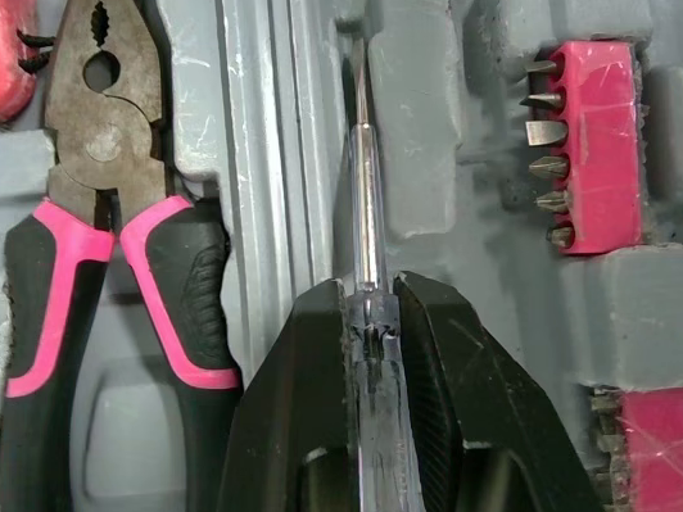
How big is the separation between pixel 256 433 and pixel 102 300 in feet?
0.239

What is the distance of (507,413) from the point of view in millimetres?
64

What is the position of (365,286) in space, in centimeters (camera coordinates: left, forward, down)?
(-0.5, 9.8, 0.6)

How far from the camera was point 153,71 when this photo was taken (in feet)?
0.366

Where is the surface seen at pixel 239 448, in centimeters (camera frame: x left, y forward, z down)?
(1.2, 6.2, 2.3)

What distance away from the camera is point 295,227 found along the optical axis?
0.363 ft

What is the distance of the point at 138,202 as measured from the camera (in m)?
0.110

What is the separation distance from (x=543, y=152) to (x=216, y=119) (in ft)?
0.250

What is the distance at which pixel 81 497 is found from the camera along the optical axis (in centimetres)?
11.4

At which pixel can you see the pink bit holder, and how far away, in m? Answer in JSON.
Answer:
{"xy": [586, 148], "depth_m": 0.111}

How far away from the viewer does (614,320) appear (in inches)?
4.39

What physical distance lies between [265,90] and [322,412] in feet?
0.246

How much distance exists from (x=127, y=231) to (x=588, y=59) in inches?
4.26

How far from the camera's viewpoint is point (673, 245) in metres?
0.112

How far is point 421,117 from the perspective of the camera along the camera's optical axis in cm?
11.6

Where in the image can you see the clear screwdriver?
(363, 191)
